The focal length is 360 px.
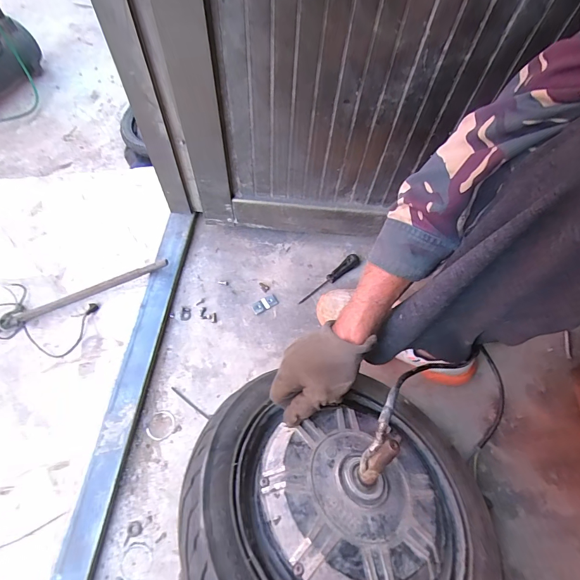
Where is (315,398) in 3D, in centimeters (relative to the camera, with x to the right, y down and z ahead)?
(2.9, 12.1, 39.6)

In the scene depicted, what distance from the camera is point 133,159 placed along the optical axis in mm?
1254

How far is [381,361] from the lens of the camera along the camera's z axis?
1.565 feet

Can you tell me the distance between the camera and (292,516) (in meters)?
0.348

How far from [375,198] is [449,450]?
0.410 metres

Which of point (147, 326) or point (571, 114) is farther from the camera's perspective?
point (147, 326)

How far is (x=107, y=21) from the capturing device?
416 mm

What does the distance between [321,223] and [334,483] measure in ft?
1.472

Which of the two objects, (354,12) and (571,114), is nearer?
(571,114)

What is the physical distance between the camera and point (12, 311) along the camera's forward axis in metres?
0.679

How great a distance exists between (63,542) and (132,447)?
0.433ft

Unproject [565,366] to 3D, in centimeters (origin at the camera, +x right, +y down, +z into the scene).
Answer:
(48.9, 13.6, 63.2)

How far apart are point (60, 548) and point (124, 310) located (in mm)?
358

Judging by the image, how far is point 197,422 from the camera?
0.568 meters

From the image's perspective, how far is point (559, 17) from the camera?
0.369 meters

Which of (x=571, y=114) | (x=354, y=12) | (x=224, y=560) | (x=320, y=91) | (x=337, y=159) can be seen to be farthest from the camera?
(x=337, y=159)

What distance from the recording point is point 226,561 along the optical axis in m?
0.313

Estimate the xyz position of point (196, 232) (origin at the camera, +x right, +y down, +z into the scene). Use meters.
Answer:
(-0.190, -0.117, 0.725)

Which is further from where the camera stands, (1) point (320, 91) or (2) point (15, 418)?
(2) point (15, 418)

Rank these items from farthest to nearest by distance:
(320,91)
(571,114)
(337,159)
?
1. (337,159)
2. (320,91)
3. (571,114)

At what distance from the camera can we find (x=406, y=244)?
0.372m

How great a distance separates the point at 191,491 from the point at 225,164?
1.508 ft

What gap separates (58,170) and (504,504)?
1.590 metres
